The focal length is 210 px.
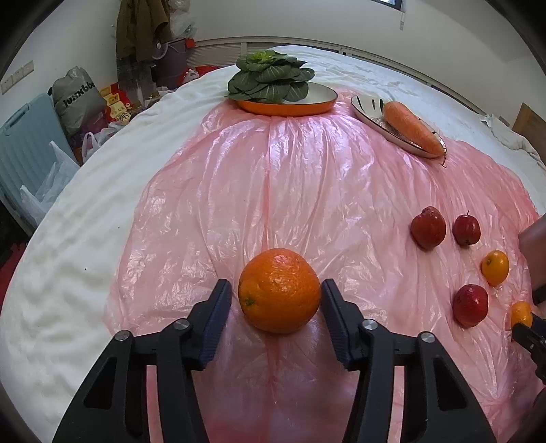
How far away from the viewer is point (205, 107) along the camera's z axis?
0.253m

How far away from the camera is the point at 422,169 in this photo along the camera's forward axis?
20.6 cm

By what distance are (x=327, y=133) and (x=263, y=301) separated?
0.632 ft

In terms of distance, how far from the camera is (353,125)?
243 millimetres

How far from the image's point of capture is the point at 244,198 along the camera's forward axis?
146 mm

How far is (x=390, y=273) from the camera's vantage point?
12.5 cm

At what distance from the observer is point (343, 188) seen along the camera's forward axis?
0.160 m

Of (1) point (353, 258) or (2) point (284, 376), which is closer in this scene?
(2) point (284, 376)

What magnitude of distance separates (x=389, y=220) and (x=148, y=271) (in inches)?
7.01

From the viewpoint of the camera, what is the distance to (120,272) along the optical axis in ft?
0.360

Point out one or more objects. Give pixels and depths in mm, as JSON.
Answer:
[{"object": "orange plate", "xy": [307, 106], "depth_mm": 245}, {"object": "pink plastic sheet", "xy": [273, 177], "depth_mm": 160}]

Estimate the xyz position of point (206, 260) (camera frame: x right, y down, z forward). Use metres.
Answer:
(-0.040, 0.019, 0.120)

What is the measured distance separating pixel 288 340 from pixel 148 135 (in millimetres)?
265

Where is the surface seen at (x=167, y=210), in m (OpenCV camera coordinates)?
(-0.076, -0.014, 0.135)

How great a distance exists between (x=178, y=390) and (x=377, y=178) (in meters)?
0.205

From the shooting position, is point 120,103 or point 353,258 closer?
point 353,258

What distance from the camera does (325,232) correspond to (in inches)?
5.43

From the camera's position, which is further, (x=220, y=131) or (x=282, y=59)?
(x=282, y=59)
